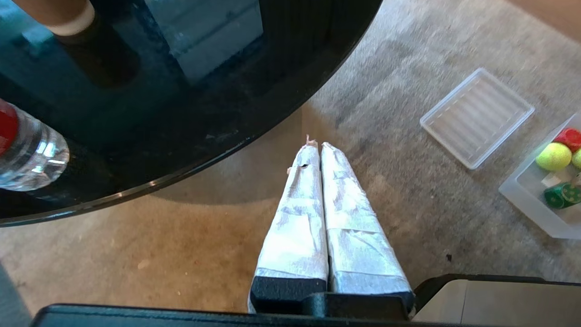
Operator: Please tell me the depth of the spot at [153, 244] as seen from the camera. Answer in a sentence.
Robot: The depth is 695 mm.
Operator: Tell me the distance between the spot at [509, 235] and the spot at [3, 181]. Tell me briefly.
Robot: approx 895 mm
Operator: What depth would a depth sensor at the camera report for the spot at [171, 275]? Answer in a sentence.
Robot: I'd estimate 671 mm.
Operator: What's the distance to the spot at [238, 216] from the camera position? Tell me briefly.
Robot: Close to 715 mm.
Operator: How much larger is the depth of the spot at [509, 235] than that of the spot at [312, 87]? Tell me briefly.
Robot: Around 374 mm, I think.
Operator: How far off is the spot at [171, 181] from the spot at [171, 275]? Tell me briefly.
Robot: Just about 475 mm.
